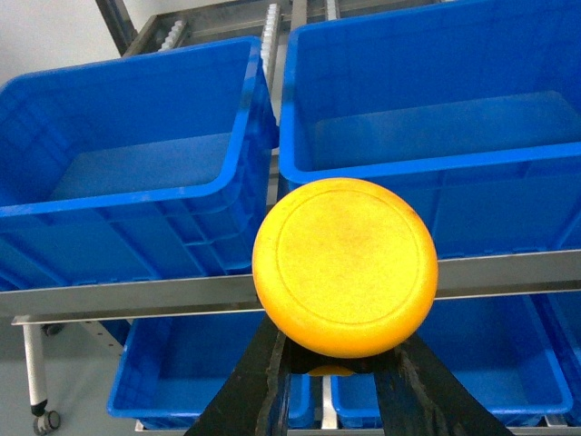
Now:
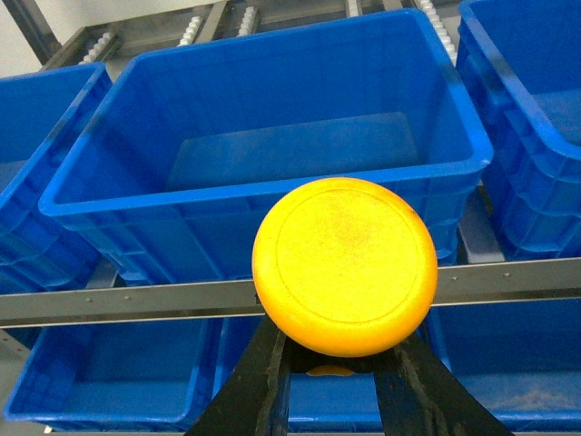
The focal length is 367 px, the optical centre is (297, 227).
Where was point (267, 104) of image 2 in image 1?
[416, 82]
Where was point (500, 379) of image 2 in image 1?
out of view
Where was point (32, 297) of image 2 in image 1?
[209, 279]
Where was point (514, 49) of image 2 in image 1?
out of view
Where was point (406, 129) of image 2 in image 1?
[566, 107]
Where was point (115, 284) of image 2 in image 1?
hidden
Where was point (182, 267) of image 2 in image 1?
hidden
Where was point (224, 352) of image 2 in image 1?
hidden
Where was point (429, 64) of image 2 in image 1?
out of view
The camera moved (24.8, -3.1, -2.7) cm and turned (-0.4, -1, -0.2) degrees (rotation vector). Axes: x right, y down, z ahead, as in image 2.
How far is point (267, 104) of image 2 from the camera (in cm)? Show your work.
In image 1: (416, 82)
Lens distortion: small
Without the rotation = (416, 82) rotated by (0.4, 1, 0.2) degrees = (424, 79)
Shift in x = 424 - 267 = 157 px
Pixels from centre = 424 - 297 = 127 px
Depth = (focal length × move right - pixels from centre × move ahead) / shift = (367 × 24.8 - 127 × (-2.7)) / 157 = (9101.6 - (-342.9)) / 157 = 9444.5 / 157 = 60.2 cm
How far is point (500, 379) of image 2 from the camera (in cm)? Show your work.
In image 1: out of view, so can't triangulate
Depth by eye ≈ 78.5 cm
